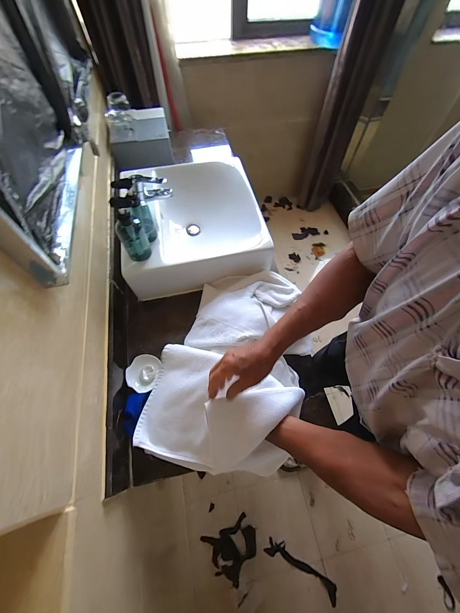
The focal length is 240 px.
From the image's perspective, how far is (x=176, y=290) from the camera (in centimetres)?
78.5

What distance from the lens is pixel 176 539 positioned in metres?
1.102

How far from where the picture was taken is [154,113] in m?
1.060

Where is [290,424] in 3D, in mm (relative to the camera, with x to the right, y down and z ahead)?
(121, 237, 479)

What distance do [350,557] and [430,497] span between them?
127.0 centimetres

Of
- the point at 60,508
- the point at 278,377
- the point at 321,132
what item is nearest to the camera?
the point at 60,508

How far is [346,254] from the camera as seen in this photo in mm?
423

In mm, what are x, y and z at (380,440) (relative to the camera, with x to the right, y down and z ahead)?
(242, 216, 384)

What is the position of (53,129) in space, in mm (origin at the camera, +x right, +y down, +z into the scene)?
(-372, -374, 519)

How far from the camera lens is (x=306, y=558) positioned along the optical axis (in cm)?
106.8

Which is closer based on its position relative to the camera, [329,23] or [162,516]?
[162,516]

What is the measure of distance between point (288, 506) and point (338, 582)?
32.5 cm

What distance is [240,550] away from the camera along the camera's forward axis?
107.2 cm

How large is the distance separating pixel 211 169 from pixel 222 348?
0.669m

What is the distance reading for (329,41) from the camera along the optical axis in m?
1.272

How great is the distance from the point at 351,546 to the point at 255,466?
1.003 m

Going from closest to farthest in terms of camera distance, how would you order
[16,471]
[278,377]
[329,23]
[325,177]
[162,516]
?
1. [16,471]
2. [278,377]
3. [162,516]
4. [329,23]
5. [325,177]

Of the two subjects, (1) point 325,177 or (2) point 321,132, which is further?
(1) point 325,177

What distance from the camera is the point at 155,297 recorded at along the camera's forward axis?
78.5 cm

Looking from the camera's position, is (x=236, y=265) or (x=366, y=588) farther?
(x=366, y=588)

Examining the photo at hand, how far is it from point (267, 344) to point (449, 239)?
281 millimetres

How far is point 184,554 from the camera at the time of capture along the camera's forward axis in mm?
1078

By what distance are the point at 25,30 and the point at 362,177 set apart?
218.9 cm
